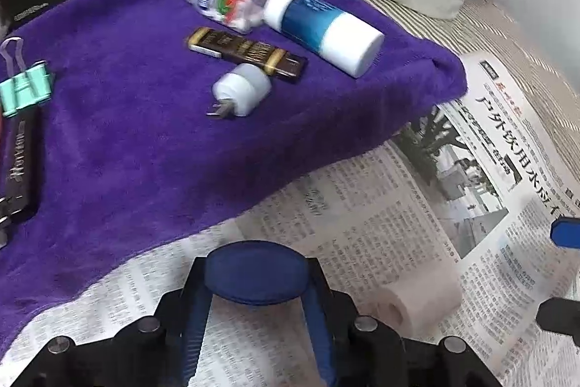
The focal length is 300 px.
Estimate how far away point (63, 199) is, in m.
0.14
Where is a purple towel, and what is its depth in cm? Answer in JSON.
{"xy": [142, 142], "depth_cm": 15.8}
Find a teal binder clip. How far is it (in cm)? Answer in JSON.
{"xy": [25, 88], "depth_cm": 16.2}
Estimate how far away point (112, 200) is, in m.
0.14
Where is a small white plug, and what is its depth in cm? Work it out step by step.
Position in the image: (241, 90)
Edges: (214, 115), (262, 70)
Span in pixels = √((262 - 214)² + (115 - 70)²) = 66 px
True span ≈ 3.5 cm
Depth = focal length × true span / span in pixels = 300 × 3.5 / 66 = 15.9 cm
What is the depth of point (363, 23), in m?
0.16
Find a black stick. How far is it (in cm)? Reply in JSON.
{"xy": [20, 162], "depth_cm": 13.9}
